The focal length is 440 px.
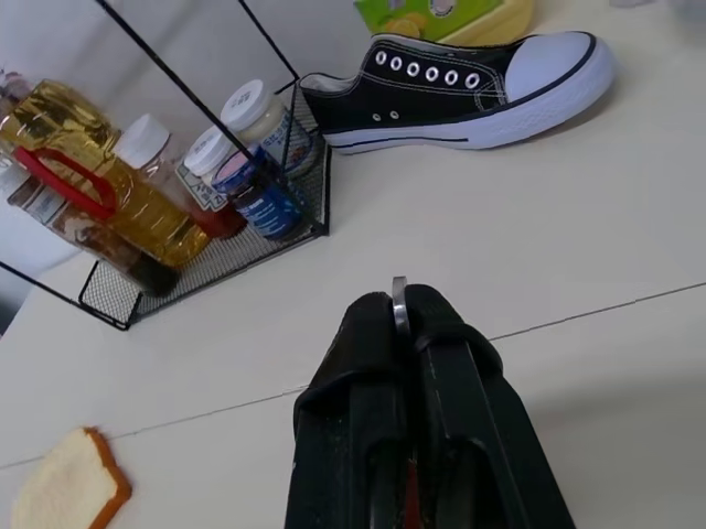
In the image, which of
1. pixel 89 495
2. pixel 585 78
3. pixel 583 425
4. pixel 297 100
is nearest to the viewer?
pixel 583 425

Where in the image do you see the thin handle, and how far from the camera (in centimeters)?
(398, 300), 8.5 centimeters

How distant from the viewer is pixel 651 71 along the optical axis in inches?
11.76

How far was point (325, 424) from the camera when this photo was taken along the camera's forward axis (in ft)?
0.213

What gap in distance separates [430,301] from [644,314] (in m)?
0.186

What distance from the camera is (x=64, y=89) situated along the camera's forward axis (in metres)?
0.411

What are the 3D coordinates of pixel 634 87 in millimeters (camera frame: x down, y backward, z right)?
(-124, -298, 200)

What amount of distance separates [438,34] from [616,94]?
164mm

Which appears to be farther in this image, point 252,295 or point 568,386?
point 252,295

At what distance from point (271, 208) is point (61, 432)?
0.358 m

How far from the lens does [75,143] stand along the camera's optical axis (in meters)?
0.417

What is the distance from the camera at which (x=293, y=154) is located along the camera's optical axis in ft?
1.449

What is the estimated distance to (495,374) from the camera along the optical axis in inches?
2.78

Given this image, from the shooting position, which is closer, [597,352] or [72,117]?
[597,352]

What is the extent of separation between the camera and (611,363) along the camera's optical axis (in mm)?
210

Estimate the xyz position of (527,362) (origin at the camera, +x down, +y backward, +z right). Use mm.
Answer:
(52, -233, 97)

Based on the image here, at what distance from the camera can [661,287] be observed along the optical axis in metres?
0.217

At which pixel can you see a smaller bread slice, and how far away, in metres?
(66,479), 0.395 metres

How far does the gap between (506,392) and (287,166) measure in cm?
39.9
